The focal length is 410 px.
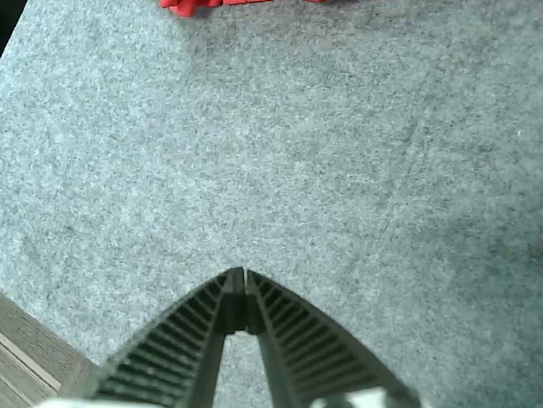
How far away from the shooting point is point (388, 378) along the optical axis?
0.083 meters

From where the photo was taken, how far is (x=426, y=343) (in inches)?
9.30

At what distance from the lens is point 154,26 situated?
0.337m

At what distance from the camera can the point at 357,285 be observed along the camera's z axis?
255 millimetres

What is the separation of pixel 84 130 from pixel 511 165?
31.5cm

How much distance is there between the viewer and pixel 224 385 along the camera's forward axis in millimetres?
271

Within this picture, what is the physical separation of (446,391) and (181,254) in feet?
0.620

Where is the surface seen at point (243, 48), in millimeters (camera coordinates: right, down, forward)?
(-21, -115, 308)

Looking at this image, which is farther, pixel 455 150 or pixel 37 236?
pixel 37 236

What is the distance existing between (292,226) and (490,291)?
0.121 m

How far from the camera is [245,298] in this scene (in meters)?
0.124

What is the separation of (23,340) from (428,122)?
1.254 meters

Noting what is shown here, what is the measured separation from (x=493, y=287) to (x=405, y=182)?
77mm

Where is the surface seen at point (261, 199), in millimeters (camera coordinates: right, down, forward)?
(-7, -3, 284)

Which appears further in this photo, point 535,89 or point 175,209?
point 175,209

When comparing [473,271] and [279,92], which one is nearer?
[473,271]

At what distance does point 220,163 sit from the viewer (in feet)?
0.981

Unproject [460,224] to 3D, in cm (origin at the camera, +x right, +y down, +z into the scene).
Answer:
(11.1, 1.2, 24.2)

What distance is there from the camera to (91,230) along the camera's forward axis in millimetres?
326

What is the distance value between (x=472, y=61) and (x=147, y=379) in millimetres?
257

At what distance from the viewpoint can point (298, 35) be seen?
0.295 meters

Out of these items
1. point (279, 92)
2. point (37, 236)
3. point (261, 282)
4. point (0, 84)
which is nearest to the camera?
point (261, 282)

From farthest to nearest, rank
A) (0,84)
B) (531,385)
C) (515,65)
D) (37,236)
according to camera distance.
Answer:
(0,84), (37,236), (515,65), (531,385)
